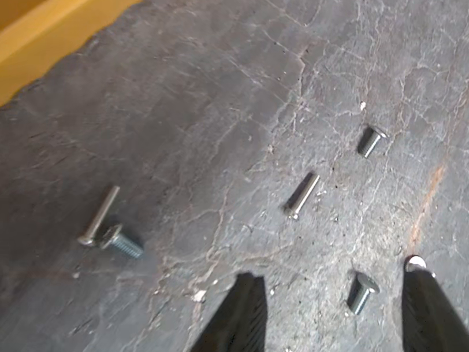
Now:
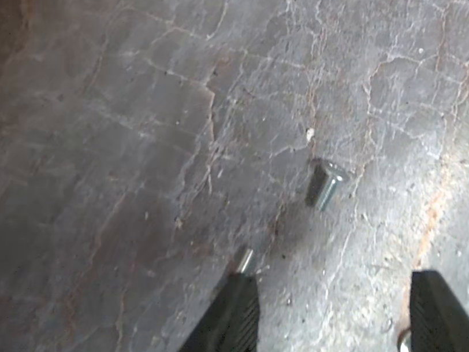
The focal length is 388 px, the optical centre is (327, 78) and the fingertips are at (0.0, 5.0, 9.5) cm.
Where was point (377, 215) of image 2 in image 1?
[400, 171]
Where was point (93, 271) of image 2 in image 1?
[209, 170]
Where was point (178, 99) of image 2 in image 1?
[281, 62]
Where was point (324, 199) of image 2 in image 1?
[369, 151]
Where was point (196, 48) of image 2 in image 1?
[297, 31]
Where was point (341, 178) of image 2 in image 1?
[383, 137]
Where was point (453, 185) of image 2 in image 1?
[450, 161]
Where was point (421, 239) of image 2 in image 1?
[426, 194]
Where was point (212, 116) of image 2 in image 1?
[301, 79]
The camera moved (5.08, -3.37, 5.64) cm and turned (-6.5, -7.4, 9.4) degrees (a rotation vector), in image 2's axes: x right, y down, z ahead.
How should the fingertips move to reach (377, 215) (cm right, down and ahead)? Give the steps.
In image 1: (400, 171)
Lens distortion: small
Without the rotation = (400, 171) rotated by (6.5, 7.4, -9.4) degrees = (462, 111)
Shift in y = 111 − 215 = -104 px
Pixels from centre = 111 − 78 = 33 px
Depth = (focal length × move down − pixels from centre × move ahead) ÷ shift = (388 × (-3.37) − 33 × 5.64) ÷ (-104) = (-1307.56 − 186.12) ÷ (-104) = -1493.68 ÷ (-104) = 14.4 cm
Right of the camera ≈ 1.9 cm
Down from the camera ≈ 4.8 cm
From the fingertips = (right, down, depth) − fingertips = (1.9, 4.8, 14.4) − (0.0, 5.0, 9.5) = (1.9, -0.2, 4.9) cm
Would the fingertips close on that exact spot? no
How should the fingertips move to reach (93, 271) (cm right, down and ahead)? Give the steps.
In image 1: (209, 170)
Lens distortion: small
Without the rotation = (209, 170) rotated by (6.5, 7.4, -9.4) degrees = (276, 136)
Shift in x = 276 − 93 = 183 px
Pixels from centre = 276 − 327 = -51 px
Depth = (focal length × move right − pixels from centre × move ahead) ÷ shift = (388 × 5.08 − (-51) × 5.64) ÷ 183 = (1971.04 − (-287.64)) ÷ 183 = 2258.68 ÷ 183 = 12.3 cm
Right of the camera ≈ -7.5 cm
Down from the camera ≈ 5.8 cm
From the fingertips = (right, down, depth) − fingertips = (-7.5, 5.8, 12.3) − (0.0, 5.0, 9.5) = (-7.5, 0.8, 2.8) cm
Would the fingertips close on that exact spot? no
